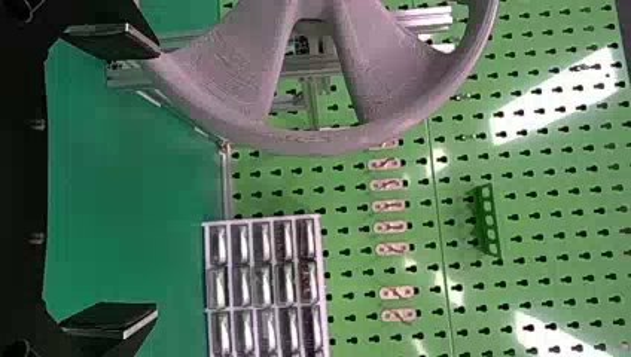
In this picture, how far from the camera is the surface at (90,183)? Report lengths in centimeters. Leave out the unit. 33.7
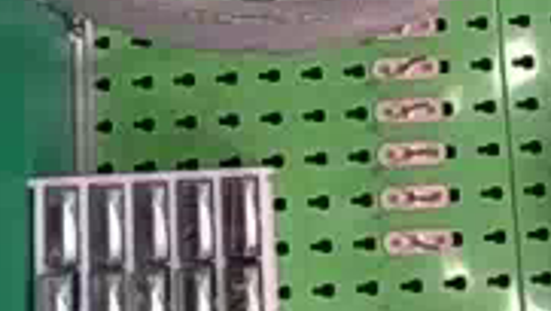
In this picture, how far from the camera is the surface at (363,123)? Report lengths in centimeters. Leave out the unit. 76.5
